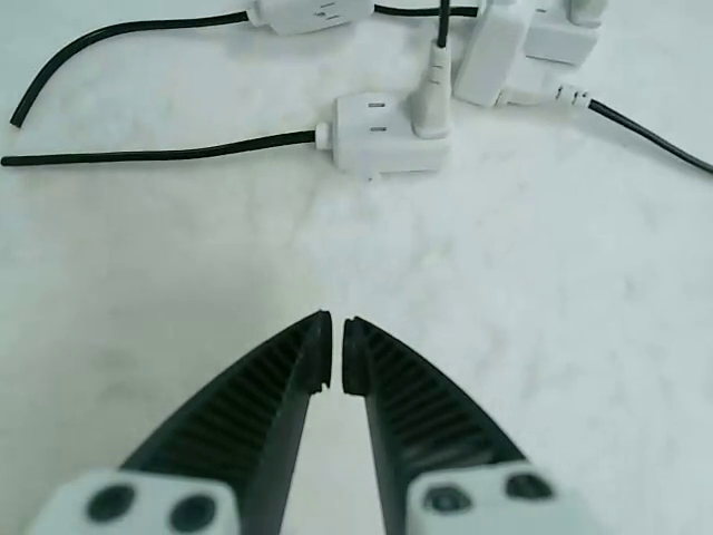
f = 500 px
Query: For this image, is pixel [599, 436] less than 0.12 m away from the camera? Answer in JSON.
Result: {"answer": false}
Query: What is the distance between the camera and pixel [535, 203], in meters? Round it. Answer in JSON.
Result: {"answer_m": 0.22}
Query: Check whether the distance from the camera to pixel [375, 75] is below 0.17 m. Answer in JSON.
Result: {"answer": false}
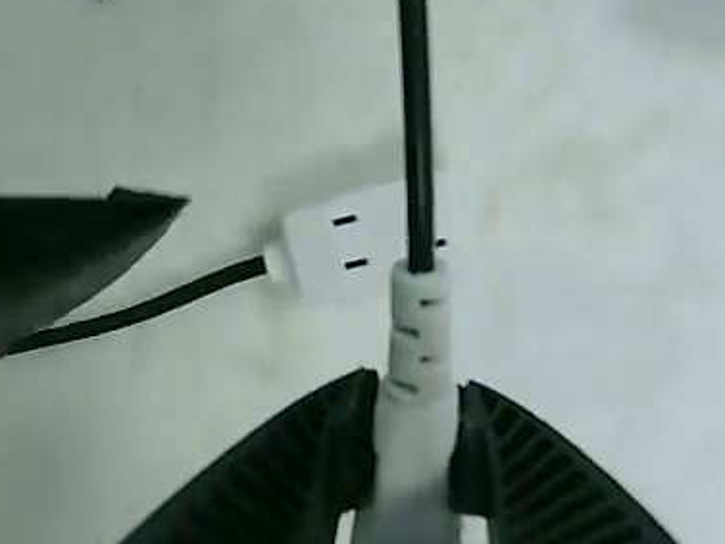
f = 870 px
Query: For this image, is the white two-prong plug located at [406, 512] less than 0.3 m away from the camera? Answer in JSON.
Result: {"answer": true}
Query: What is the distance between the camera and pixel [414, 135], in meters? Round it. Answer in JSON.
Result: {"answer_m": 0.12}
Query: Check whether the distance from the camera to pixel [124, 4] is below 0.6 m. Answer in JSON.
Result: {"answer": true}
